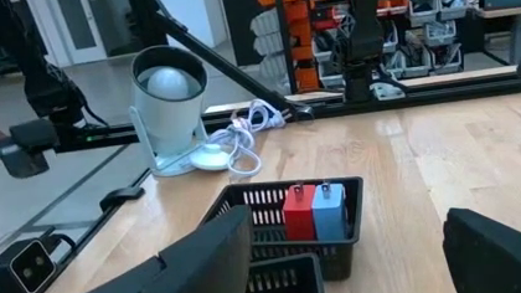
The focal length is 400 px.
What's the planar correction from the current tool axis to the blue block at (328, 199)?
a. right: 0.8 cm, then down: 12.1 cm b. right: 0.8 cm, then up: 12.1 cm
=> a
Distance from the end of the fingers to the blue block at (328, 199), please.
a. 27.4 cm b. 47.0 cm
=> a
